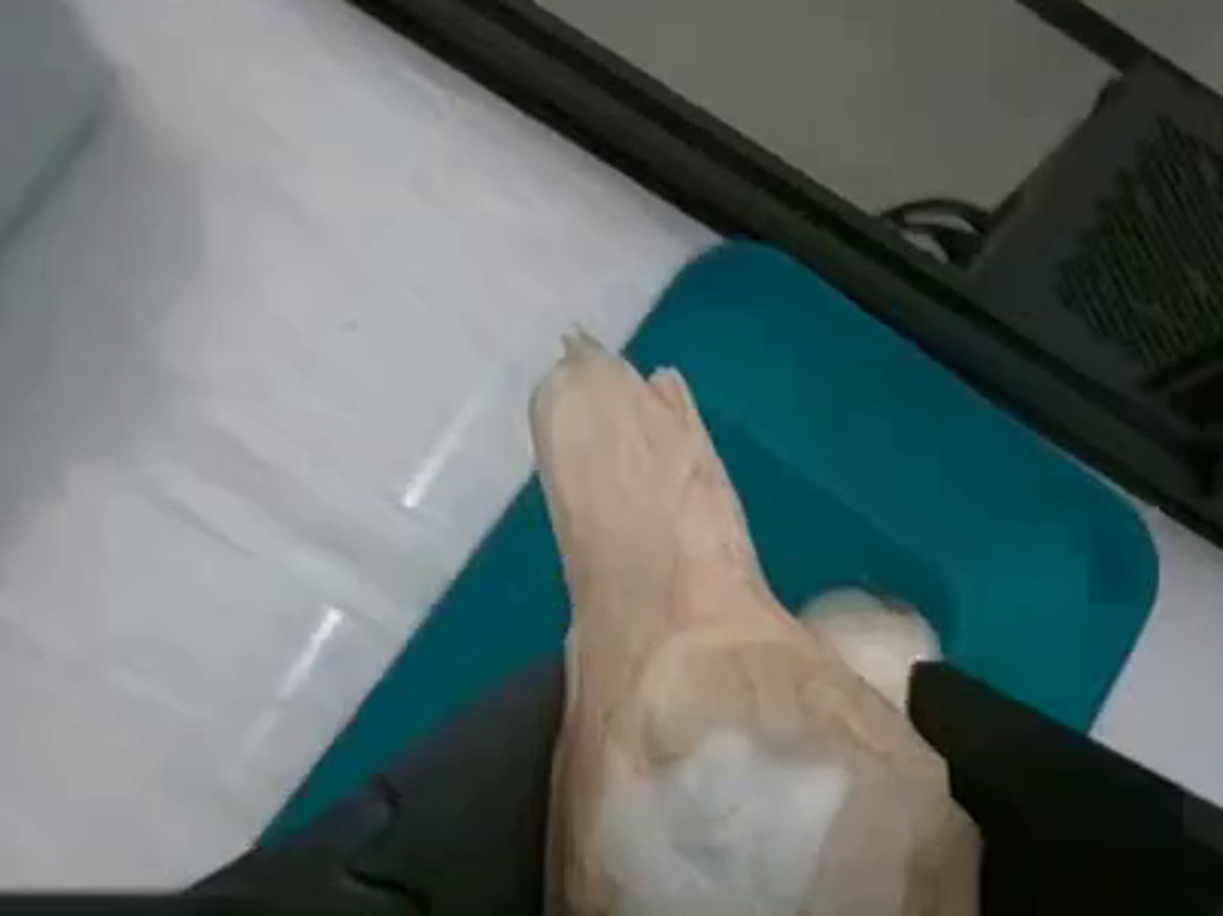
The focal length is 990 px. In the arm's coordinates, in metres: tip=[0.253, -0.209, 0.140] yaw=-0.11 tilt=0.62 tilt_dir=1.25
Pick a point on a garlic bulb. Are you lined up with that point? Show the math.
Garlic bulb: pixel (696, 735)
Spot straight below the gripper: (750, 692)
Error right in the picture: about -0.011 m
Error up in the picture: about -0.005 m
Picture right, in the arm's axes = (cos(yaw), sin(yaw)) = (cos(-0.11), sin(-0.11)) = (0.994, -0.110)
Picture up, in the arm's axes = (-sin(yaw), cos(yaw)) = (0.110, 0.994)
Move = error right * picture right + error up * picture up = -0.011 * (0.994, -0.110) + (-0.005) * (0.110, 0.994) = (-0.011, -0.004) m
Target = tip + move = (0.253, -0.209) + (-0.011, -0.004) = (0.242, -0.213) m
Length of the move = sqrt((-0.011)^2 + (-0.004)^2) = 0.012 m
Lined up (within 0.02 m)? 0.012 < 0.02, so yes
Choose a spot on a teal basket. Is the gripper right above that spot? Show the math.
Teal basket: pixel (1015, 520)
Spot straight below the gripper: (750, 692)
Error right in the picture: about 0.097 m
Error up in the picture: about 0.054 m
Picture right, in the arm's axes = (cos(yaw), sin(yaw)) = (cos(-0.11), sin(-0.11)) = (0.994, -0.110)
Picture up, in the arm's axes = (-sin(yaw), cos(yaw)) = (0.110, 0.994)
Move = error right * picture right + error up * picture up = 0.097 * (0.994, -0.110) + 0.054 * (0.110, 0.994) = (0.102, 0.043) m
Target = tip + move = (0.253, -0.209) + (0.102, 0.043) = (0.355, -0.166) m
Length of the move = sqrt(0.102^2 + 0.043^2) = 0.111 m
Lined up (within 0.02 m)? 0.111 >= 0.02, so no
